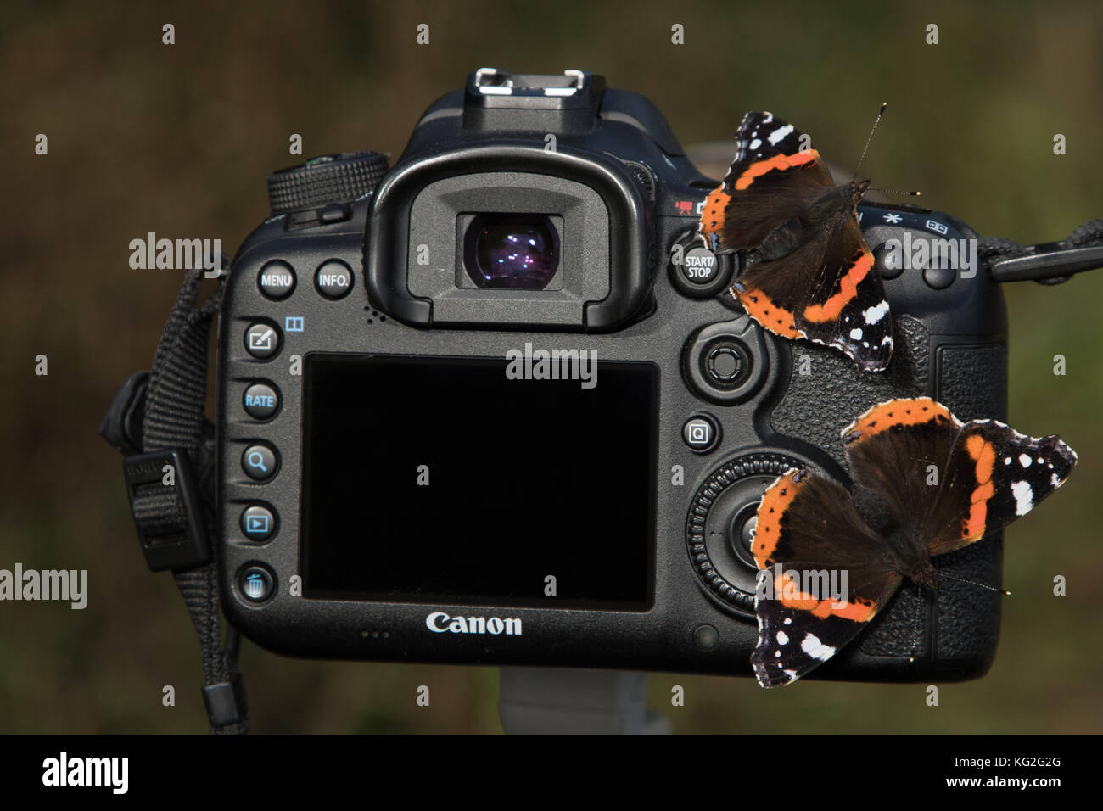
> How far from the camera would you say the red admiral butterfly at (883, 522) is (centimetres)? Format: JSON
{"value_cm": 32.2}
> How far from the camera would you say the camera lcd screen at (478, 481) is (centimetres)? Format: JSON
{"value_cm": 33.1}
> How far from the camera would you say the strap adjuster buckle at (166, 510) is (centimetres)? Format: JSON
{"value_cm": 35.3}
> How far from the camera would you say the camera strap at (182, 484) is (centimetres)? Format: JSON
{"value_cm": 35.2}
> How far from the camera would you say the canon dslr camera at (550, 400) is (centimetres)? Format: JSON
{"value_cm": 32.9}
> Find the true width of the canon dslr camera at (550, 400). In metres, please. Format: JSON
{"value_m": 0.141}
